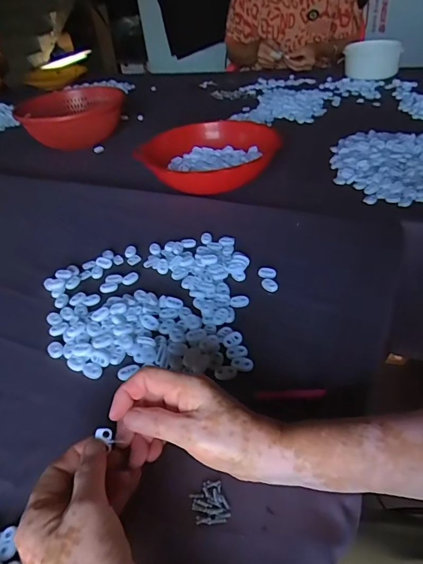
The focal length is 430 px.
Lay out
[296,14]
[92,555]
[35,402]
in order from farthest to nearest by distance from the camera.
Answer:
[296,14] → [35,402] → [92,555]

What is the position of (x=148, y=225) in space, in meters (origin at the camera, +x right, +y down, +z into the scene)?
(-0.099, -0.090, 0.668)

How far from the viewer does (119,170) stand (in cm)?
104.3

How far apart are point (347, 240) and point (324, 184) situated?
0.550ft

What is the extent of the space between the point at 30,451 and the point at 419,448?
31.8cm

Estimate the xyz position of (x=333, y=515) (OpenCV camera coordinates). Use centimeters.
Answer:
(9.0, 17.2, 31.3)

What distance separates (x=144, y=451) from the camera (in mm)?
330

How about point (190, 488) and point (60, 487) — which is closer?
point (60, 487)

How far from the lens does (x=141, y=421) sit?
320mm

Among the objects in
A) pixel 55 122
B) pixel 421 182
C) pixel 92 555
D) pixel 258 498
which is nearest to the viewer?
pixel 92 555

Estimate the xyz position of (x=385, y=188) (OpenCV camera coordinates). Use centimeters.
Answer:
(28.1, -15.0, 68.7)

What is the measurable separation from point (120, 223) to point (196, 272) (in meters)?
0.21

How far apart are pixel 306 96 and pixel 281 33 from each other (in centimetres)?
42.1

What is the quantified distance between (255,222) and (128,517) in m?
0.44

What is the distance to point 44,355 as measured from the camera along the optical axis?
1.522ft

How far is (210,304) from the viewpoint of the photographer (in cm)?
49.9

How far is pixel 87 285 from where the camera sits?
0.56 meters

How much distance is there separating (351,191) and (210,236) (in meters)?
0.28

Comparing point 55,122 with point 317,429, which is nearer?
point 317,429

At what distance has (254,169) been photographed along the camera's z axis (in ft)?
2.27

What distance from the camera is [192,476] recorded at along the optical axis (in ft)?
1.12

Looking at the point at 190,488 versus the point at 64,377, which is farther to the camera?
the point at 64,377

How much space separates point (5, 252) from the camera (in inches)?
26.30
